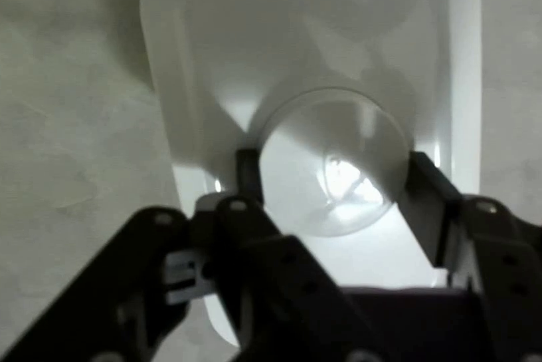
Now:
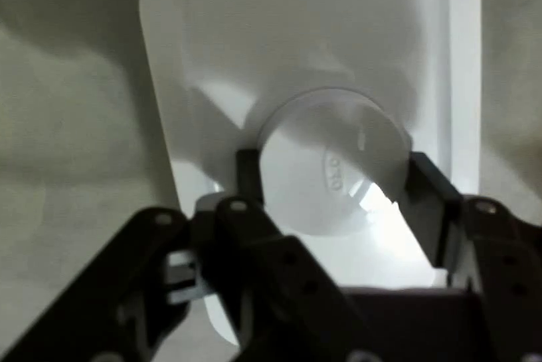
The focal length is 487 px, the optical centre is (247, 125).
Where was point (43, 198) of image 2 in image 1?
out of view
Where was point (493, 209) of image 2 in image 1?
on the gripper
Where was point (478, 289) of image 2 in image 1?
on the gripper
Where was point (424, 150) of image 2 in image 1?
moved
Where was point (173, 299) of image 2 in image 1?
on the gripper
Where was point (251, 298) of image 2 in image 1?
on the gripper
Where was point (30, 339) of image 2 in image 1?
on the gripper
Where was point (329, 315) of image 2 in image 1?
on the gripper
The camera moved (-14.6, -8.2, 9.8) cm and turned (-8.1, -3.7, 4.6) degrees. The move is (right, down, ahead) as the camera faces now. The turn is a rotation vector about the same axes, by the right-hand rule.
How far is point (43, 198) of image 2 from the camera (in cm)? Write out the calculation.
Same point in image 1: out of view, so can't triangulate
Estimated depth ≈ 22.6 cm
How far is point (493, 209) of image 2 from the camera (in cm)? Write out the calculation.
Same point in image 1: it moves with the camera, so can't triangulate
Estimated depth ≈ 12.3 cm
